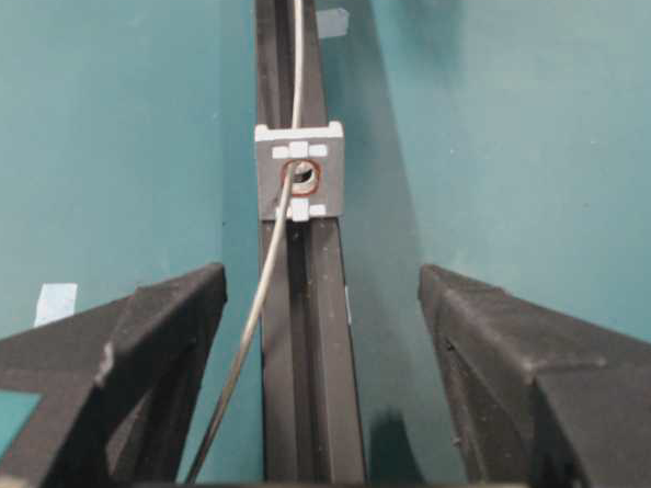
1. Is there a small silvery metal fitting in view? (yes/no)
Yes
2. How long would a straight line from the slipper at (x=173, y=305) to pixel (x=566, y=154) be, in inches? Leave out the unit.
No slipper in view
